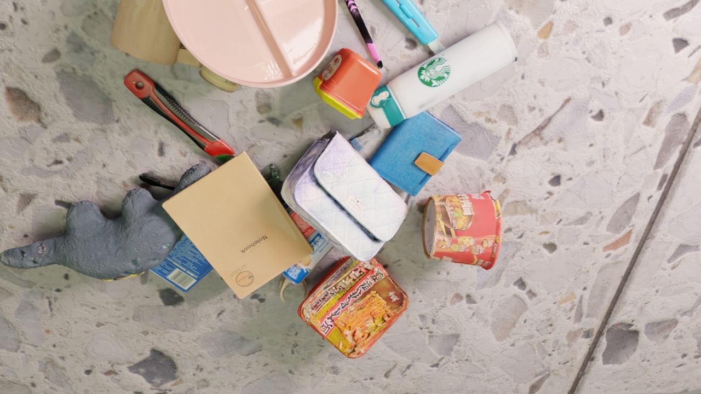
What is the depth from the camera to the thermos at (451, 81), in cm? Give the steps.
Opposite edges: (370, 115), (512, 37)
Actual size across the view ≈ 24.0 cm
Apparent size = sqrt((512 - 370)^2 + (115 - 37)^2) = 162 px
Focal length ≈ 500 px
Depth = focal length * actual size / apparent size = 500 * 24.0 / 162 = 74.1 cm
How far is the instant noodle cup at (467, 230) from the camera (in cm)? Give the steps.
Opposite edges: (422, 230), (502, 230)
Actual size across the view ≈ 13.8 cm
Apparent size = 502 - 422 = 80 px
Depth = focal length * actual size / apparent size = 500 * 13.8 / 80 = 86.2 cm
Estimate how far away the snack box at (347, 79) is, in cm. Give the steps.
Opposite edges: (313, 80), (364, 114)
Actual size across the view ≈ 8.9 cm
Apparent size = sqrt((364 - 313)^2 + (114 - 80)^2) = 61 px
Depth = focal length * actual size / apparent size = 500 * 8.9 / 61 = 73.0 cm
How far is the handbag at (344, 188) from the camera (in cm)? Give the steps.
Opposite edges: (303, 154), (389, 240)
Actual size across the view ≈ 19.3 cm
Apparent size = sqrt((389 - 303)^2 + (240 - 154)^2) = 122 px
Depth = focal length * actual size / apparent size = 500 * 19.3 / 122 = 79.1 cm
